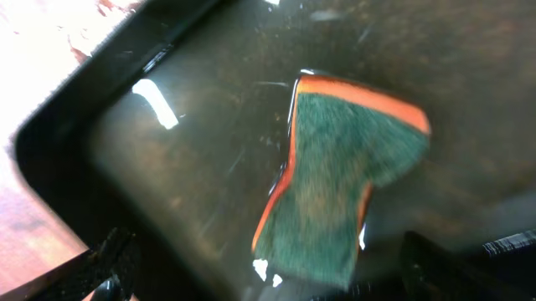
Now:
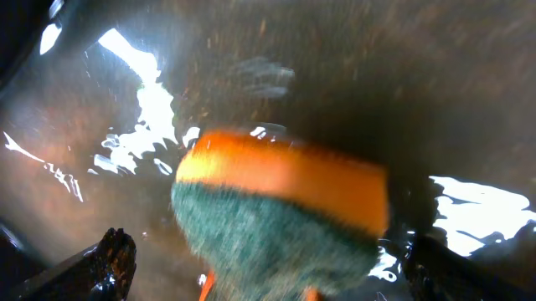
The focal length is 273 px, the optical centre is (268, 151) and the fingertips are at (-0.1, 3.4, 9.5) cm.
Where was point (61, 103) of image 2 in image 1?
[191, 72]
